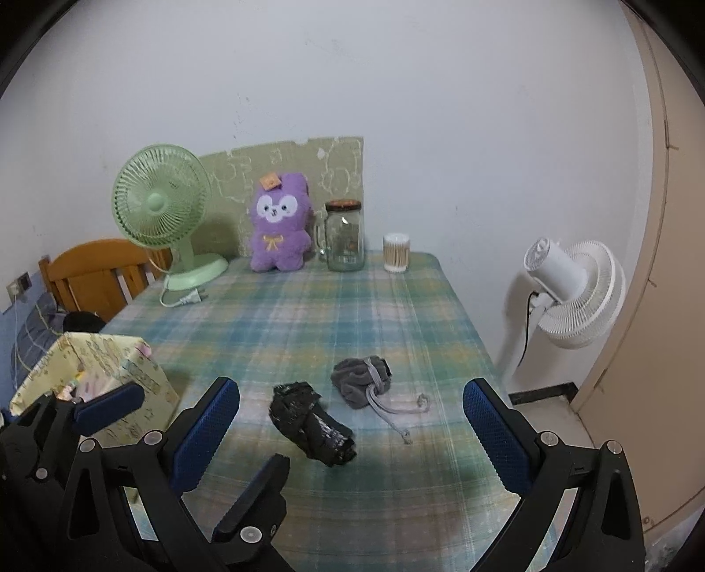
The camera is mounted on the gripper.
From this vantage point, how far off is the point at [314, 459]? (in cm) Round it.
22

So which is further, the grey drawstring pouch at [361, 381] or the point at [467, 84]?
point at [467, 84]

The grey drawstring pouch at [361, 381] is how far from the purple plush toy at [279, 222]? (in cm) Round it.
39

